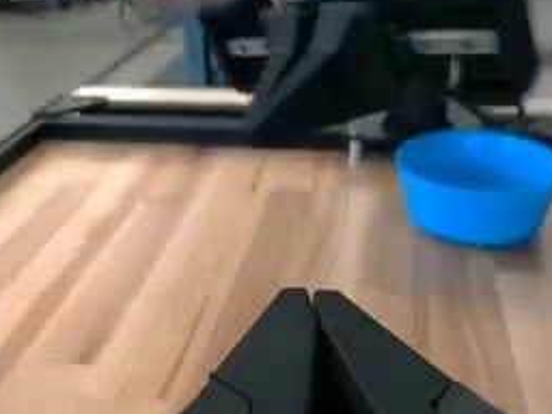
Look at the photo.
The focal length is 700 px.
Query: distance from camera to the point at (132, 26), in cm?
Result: 521.7 centimetres.
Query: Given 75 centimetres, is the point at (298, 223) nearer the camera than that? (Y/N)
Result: Y.
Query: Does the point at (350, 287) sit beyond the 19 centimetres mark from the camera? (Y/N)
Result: Y.
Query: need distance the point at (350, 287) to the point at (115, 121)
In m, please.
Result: 0.365 metres.
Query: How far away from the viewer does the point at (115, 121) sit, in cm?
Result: 71.6 centimetres.
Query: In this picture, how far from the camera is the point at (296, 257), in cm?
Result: 49.2 centimetres.
